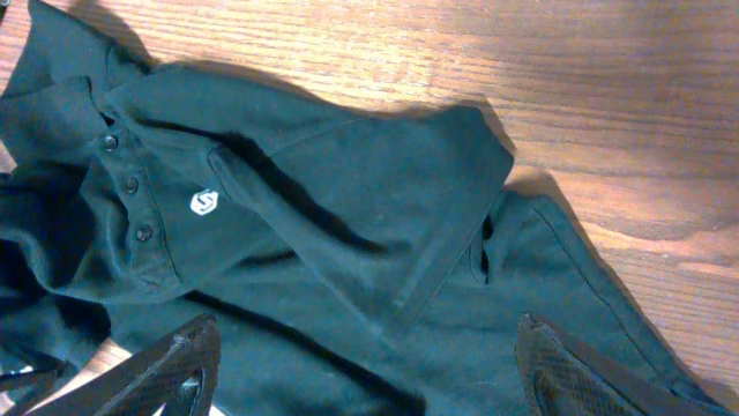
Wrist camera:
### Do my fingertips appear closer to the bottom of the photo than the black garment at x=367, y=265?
Yes

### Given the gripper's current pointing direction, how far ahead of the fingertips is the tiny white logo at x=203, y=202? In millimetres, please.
Approx. 179 mm

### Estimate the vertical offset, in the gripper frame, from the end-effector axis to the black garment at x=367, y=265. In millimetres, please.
64 mm down

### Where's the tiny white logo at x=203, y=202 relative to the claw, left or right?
Left

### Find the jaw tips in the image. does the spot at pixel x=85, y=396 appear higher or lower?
Lower

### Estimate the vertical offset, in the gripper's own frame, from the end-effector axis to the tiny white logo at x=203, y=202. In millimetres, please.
41 mm down

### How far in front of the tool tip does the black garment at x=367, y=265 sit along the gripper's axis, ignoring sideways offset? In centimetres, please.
Approx. 13.4 cm

